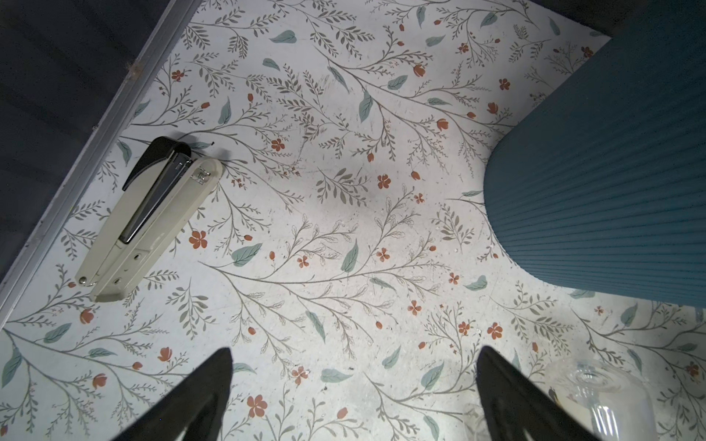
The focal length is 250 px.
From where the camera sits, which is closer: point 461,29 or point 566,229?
point 566,229

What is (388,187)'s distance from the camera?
290 millimetres

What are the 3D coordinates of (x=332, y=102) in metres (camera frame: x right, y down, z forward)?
(-0.026, -0.134, 0.301)

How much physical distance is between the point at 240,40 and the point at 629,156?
14.93 inches

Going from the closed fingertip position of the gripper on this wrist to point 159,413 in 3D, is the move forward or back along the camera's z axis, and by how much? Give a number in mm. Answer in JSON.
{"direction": "back", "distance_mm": 30}

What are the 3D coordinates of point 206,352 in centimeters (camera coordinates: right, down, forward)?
(-14.3, 12.0, 24.1)

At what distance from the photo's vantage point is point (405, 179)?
0.293 metres

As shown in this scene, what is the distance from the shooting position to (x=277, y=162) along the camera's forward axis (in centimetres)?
28.1

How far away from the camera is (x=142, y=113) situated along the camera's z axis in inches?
10.83

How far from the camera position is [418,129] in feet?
1.005

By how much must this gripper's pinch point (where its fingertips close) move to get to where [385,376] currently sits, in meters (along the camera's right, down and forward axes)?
(0.034, 0.098, 0.160)

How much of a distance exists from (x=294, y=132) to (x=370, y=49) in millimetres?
145

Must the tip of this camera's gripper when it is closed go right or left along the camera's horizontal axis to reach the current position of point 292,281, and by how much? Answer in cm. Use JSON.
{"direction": "left", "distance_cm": 6.3}

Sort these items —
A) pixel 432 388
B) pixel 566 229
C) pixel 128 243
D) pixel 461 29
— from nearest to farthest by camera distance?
pixel 566 229, pixel 128 243, pixel 432 388, pixel 461 29

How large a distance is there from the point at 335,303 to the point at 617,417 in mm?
245

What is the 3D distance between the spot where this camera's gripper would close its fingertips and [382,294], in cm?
17.9

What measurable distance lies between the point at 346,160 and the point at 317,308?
158 millimetres

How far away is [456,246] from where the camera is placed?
11.22 inches

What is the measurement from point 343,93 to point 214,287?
0.253 meters

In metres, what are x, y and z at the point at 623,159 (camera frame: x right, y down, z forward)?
(0.163, -0.035, 0.149)

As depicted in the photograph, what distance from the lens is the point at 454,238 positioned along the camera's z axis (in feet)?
0.941

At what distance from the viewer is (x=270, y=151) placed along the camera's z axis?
28.2 cm

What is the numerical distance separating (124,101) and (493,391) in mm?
461

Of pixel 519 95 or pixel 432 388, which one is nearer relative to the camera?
pixel 432 388

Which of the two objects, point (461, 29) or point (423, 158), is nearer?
point (423, 158)

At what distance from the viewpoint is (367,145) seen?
296mm

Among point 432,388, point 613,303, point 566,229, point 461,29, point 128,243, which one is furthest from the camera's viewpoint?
point 461,29
